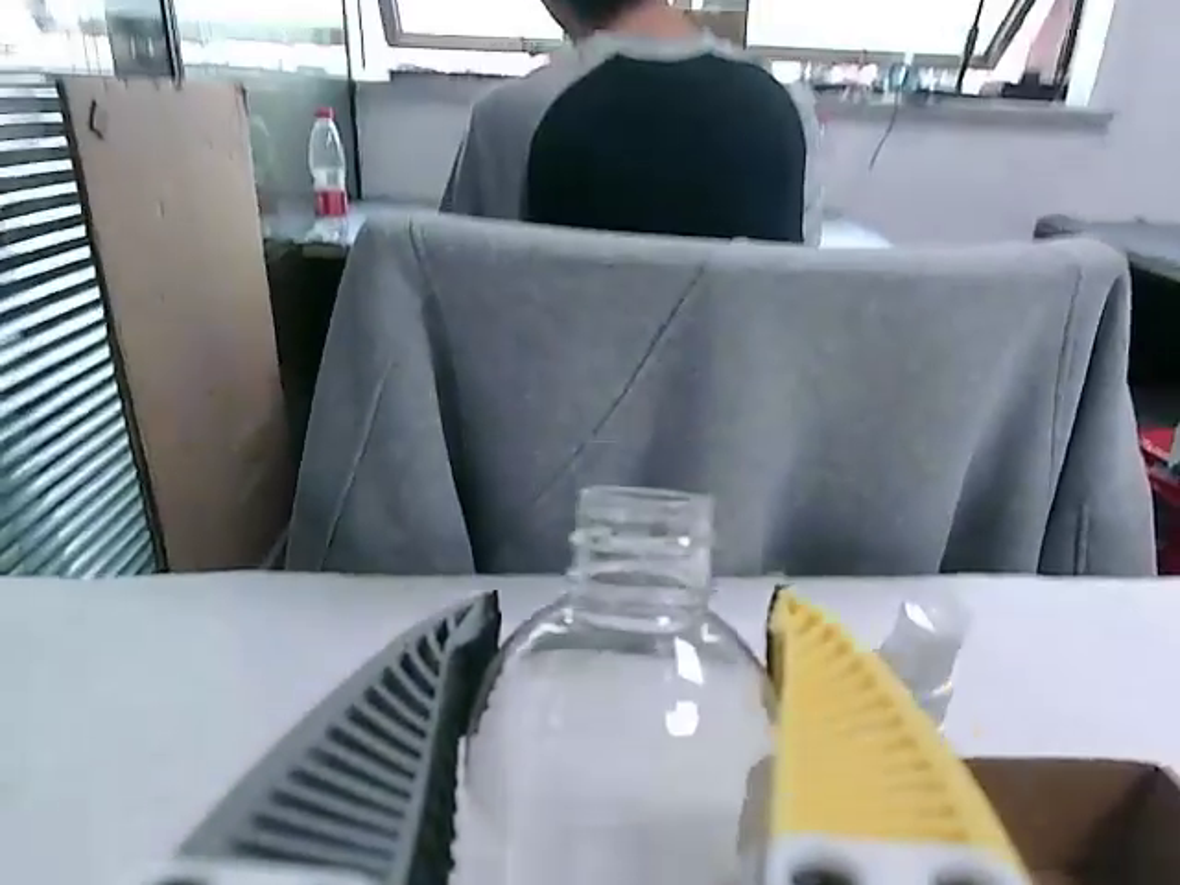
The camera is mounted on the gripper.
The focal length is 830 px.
If the camera swivels sideways, in which direction, right or left, does the grey cloth at (887, 413) get centred before it is lost?
a) right
b) left
a
Poking the cardboard box at (1092, 821) so it moves away from the image's vertical centre line: left or right side?
a) left
b) right
a
Should a rope on the cardboard box at (1092, 821) be pulled leftwards to centre it in the frame?
a) yes
b) no
a
